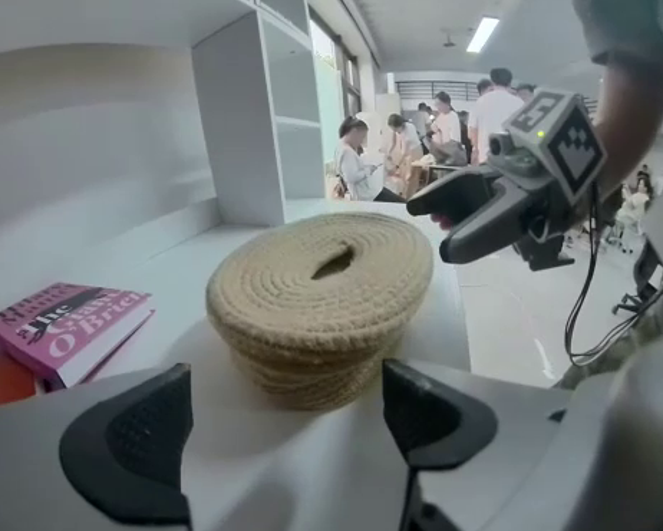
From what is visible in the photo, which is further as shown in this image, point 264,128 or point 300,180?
point 300,180

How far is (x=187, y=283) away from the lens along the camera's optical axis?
29.7cm

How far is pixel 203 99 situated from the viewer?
0.399m

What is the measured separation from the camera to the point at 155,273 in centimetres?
32.5

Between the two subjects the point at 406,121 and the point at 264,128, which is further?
the point at 406,121

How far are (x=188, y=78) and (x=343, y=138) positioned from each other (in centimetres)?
151.5

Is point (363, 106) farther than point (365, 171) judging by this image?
Yes

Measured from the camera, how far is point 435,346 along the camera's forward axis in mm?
199

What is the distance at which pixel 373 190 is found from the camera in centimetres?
187.3

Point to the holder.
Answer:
[320, 286]

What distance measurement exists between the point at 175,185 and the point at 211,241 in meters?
0.257

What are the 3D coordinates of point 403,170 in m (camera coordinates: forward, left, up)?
(2.715, -0.977, 1.238)

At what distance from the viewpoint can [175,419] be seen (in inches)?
2.13

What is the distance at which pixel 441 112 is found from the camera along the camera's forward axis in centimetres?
238.1

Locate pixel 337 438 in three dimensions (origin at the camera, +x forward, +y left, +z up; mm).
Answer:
(124, -9, -116)

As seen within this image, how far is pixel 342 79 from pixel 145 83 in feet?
10.925

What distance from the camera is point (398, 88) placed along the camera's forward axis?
12.015 feet

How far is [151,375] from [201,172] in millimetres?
727
